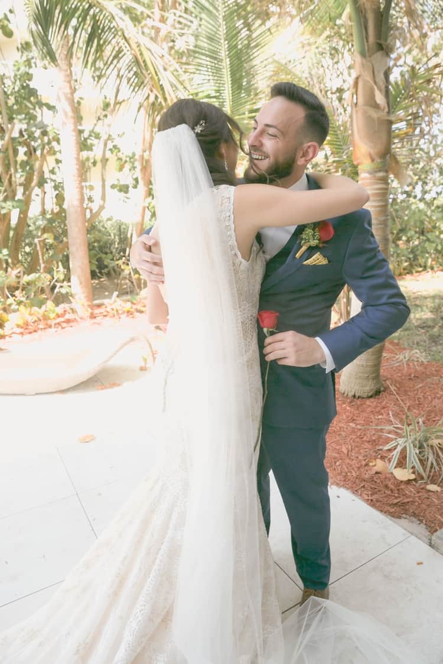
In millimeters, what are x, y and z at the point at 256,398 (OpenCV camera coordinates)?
(119, 227, 1570)

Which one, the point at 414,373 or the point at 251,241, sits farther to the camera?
the point at 414,373

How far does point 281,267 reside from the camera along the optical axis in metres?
1.49

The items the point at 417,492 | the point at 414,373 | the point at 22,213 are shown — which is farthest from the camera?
the point at 22,213

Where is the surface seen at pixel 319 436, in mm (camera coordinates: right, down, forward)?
(356, 381, 1669)

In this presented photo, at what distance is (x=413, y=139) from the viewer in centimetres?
363

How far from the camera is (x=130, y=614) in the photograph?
1537 millimetres

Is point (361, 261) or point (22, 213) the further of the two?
point (22, 213)

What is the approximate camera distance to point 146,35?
574cm

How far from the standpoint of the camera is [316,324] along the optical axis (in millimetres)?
1630

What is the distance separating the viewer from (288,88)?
1457 millimetres

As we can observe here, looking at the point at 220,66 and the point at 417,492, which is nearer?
the point at 417,492

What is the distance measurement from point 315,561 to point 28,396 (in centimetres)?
325

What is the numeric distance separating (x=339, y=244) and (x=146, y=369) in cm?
365

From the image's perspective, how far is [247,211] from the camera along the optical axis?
1.32 metres

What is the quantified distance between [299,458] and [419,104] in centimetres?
300

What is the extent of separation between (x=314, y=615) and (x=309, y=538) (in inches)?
11.5

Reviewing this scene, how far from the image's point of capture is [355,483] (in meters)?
2.74

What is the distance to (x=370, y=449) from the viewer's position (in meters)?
3.04

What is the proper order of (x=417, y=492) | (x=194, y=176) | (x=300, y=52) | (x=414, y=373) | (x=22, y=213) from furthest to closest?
1. (x=22, y=213)
2. (x=300, y=52)
3. (x=414, y=373)
4. (x=417, y=492)
5. (x=194, y=176)

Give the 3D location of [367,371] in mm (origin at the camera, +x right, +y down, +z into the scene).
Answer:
(1141, 309, 3574)

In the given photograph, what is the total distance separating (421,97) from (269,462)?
2.97 m

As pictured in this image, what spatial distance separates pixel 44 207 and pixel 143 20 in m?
3.07
